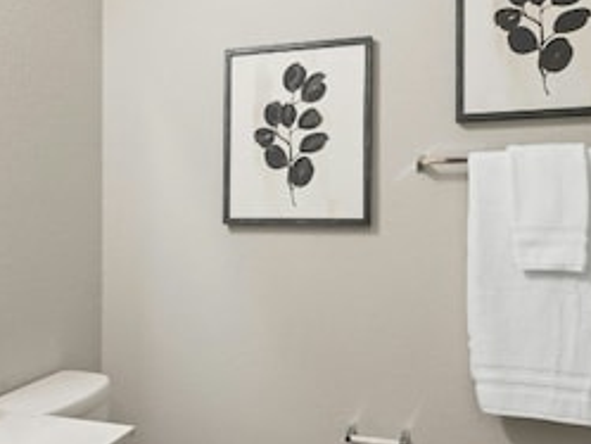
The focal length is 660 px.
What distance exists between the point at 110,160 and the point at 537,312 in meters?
1.36

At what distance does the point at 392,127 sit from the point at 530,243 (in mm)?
482

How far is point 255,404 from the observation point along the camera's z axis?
205 cm

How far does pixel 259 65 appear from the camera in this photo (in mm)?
2006

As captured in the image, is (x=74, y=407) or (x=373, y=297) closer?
(x=74, y=407)

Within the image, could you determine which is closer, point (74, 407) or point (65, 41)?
point (74, 407)

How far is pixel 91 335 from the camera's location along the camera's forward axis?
210cm

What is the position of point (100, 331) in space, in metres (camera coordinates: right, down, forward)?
(-0.67, 0.37, 2.16)

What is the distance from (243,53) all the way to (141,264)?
751 mm

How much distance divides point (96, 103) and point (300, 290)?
0.91m

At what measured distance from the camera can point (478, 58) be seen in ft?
6.11

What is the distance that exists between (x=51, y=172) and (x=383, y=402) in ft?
3.85

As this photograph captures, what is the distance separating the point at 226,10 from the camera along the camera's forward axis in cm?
205

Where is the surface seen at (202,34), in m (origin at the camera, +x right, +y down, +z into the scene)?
(-0.30, -0.59, 2.07)

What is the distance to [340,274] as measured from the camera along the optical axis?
6.51 feet

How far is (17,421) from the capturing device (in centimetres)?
118

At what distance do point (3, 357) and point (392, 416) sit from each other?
1.10 m

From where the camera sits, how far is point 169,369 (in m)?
2.12

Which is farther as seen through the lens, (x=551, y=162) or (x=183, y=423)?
(x=183, y=423)

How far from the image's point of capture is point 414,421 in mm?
1938

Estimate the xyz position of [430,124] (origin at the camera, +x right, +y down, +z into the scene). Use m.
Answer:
(0.36, -0.27, 1.92)
